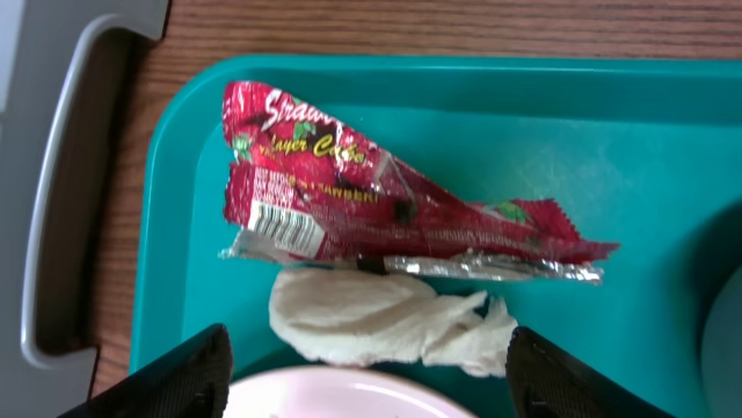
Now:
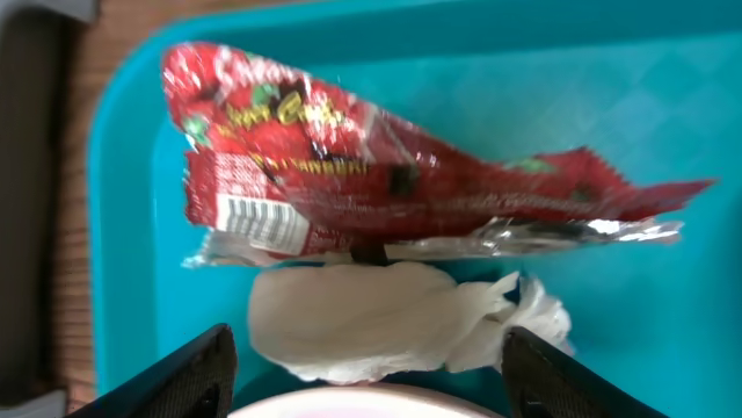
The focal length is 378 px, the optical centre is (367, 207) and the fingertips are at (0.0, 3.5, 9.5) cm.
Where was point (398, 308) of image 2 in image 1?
[390, 309]
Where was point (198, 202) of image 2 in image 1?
[235, 205]
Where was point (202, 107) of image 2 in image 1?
[249, 130]
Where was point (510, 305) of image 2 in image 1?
[478, 318]
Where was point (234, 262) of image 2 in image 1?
[259, 258]
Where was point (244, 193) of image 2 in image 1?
[273, 202]
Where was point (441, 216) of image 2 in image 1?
[430, 242]
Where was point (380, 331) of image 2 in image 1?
[375, 325]
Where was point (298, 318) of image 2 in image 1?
[310, 309]
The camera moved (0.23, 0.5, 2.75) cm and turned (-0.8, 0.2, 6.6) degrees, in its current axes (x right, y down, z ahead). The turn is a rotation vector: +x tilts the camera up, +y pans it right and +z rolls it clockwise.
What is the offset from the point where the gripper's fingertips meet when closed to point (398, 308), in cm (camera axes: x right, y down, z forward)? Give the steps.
In image 1: (390, 309)
Lens distortion: small
Without the rotation = (390, 309) rotated by (0.8, -0.2, -6.6) degrees = (400, 300)
Parallax in y = 300 − 308 = -8 px, too small to triangulate
Depth by eye ≈ 9.4 cm
Right of the camera = (x − centre x) × depth / focal length = (398 − 367) × 9.4 / 378 = 0.8 cm
Down from the camera = (y − centre y) × depth / focal length = (308 − 207) × 9.4 / 378 = 2.5 cm
Offset = (right, down, depth) − fingertips = (0.8, 2.5, 9.4) − (0.0, 3.5, 9.5) = (0.8, -1.0, -0.1) cm
Would closing now pinch that exact spot? yes
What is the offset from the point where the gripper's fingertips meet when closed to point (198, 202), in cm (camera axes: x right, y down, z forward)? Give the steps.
In image 1: (235, 205)
Lens distortion: small
Without the rotation = (235, 205) rotated by (0.8, -0.2, -6.6) degrees = (234, 215)
Parallax in x = 234 − 198 = 36 px
Pixels from centre = 234 − 367 = -133 px
Depth = (focal length × move right − pixels from centre × move ahead) / parallax = (378 × 0.23 − (-133) × 2.75) / 36 = (86.94 − (-365.75)) / 36 = 452.69 / 36 = 12.6 cm
Right of the camera = (x − centre x) × depth / focal length = (198 − 367) × 12.6 / 378 = -5.6 cm
Down from the camera = (y − centre y) × depth / focal length = (202 − 207) × 12.6 / 378 = -0.2 cm
Offset = (right, down, depth) − fingertips = (-5.6, -0.2, 12.6) − (0.0, 3.5, 9.5) = (-5.6, -3.7, 3.1) cm
Would closing now pinch that exact spot? no
